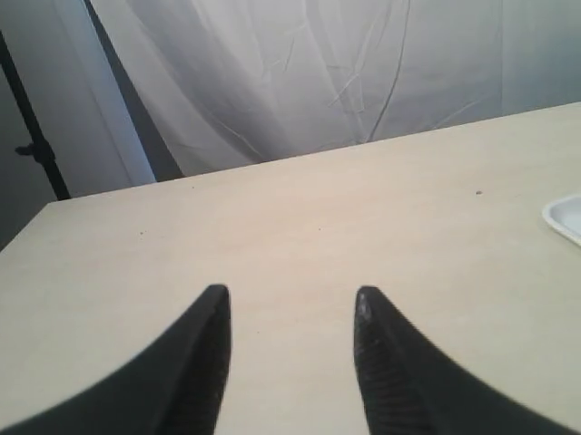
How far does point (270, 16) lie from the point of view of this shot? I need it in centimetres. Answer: 75.2 cm
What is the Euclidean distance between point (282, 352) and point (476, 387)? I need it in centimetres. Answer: 29.9 cm
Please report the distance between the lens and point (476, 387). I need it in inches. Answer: 2.9 in
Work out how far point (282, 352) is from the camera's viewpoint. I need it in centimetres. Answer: 35.5 cm
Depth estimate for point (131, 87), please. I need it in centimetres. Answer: 90.4 cm
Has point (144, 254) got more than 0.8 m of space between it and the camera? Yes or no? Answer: no
